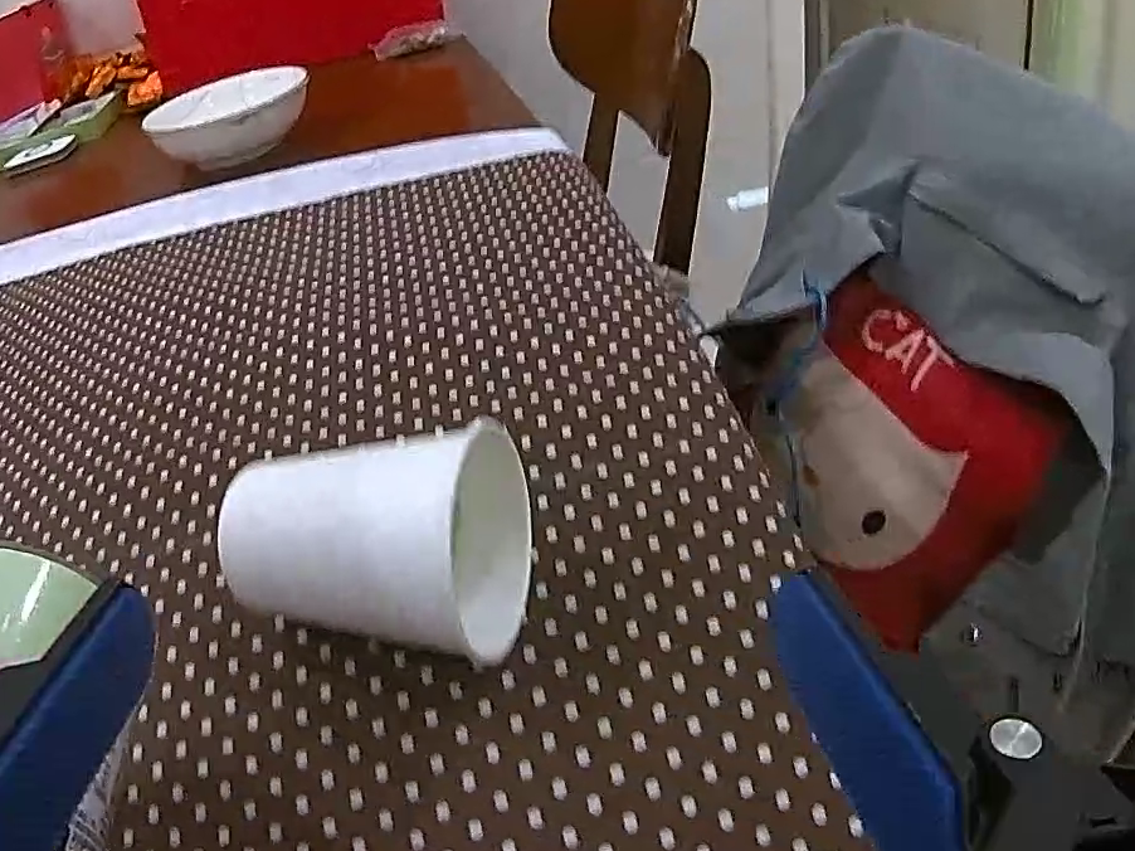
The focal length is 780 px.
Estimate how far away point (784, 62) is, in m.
1.270
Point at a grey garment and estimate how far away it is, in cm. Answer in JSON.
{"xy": [1056, 246], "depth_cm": 35.4}
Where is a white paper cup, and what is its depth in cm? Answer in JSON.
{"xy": [398, 541], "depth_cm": 20.9}
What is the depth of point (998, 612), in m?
0.340
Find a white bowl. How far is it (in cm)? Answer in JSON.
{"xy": [230, 121], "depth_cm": 64.2}
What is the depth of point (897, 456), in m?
0.451
